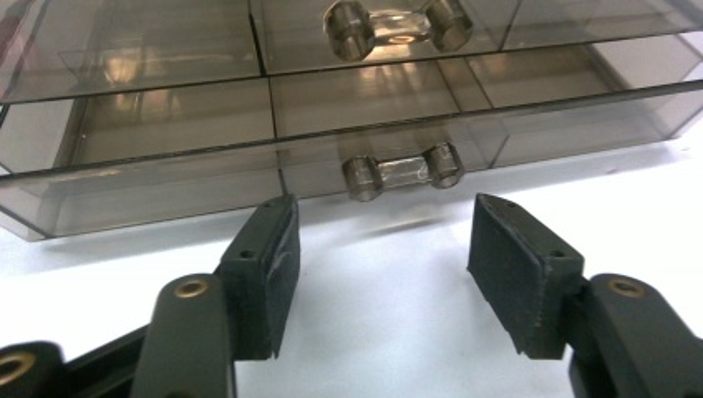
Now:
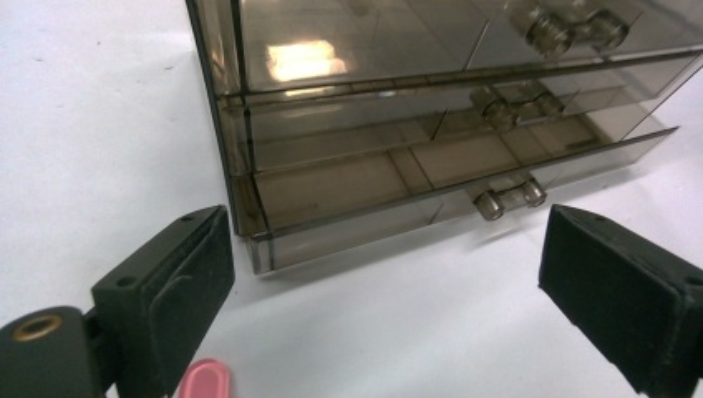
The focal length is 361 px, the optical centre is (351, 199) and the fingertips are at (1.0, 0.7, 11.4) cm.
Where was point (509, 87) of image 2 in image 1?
out of view
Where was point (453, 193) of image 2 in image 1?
[305, 152]
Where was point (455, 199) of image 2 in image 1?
[316, 166]
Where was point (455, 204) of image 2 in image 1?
[316, 174]
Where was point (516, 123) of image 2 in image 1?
[370, 48]
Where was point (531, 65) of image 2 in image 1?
out of view
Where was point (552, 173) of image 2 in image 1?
[494, 137]
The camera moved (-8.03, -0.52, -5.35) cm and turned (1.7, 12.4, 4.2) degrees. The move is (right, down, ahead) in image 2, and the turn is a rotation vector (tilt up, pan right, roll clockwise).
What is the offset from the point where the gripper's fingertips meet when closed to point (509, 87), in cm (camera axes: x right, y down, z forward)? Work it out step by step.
Same point in image 1: out of view, so can't triangulate
Depth ≈ 13.7 cm
Right of the camera = (x - centre x) · depth / focal length = (509 - 351) · 13.7 / 361 = 6.0 cm
Down from the camera = (y - centre y) · depth / focal length = (87 - 199) · 13.7 / 361 = -4.3 cm
From the fingertips = (right, down, depth) - fingertips = (6.0, -4.3, 13.7) - (1.0, 0.7, 11.4) = (5.0, -5.0, 2.3) cm
Between the fingers? no
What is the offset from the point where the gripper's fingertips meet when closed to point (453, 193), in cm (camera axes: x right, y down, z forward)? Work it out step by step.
Same point in image 1: (305, 152)
Lens distortion: small
Corrected for the turn = (305, 152) rotated by (-1.7, -12.4, -4.2) degrees = (219, 167)
Shift in x = 219 - 453 = -234 px
Pixels from centre = 219 - 351 = -132 px
Depth = (focal length · move right - pixels from centre · move ahead) / shift = (361 · (-8.03) - (-132) · (-5.35)) / (-234) = (-2898.83 - 706.2) / (-234) = -3605.03 / (-234) = 15.4 cm
Right of the camera = (x - centre x) · depth / focal length = (453 - 351) · 15.4 / 361 = 4.4 cm
Down from the camera = (y - centre y) · depth / focal length = (193 - 199) · 15.4 / 361 = -0.3 cm
From the fingertips = (right, down, depth) - fingertips = (4.4, -0.3, 15.4) - (1.0, 0.7, 11.4) = (3.4, -1.0, 4.0) cm
Between the fingers? no
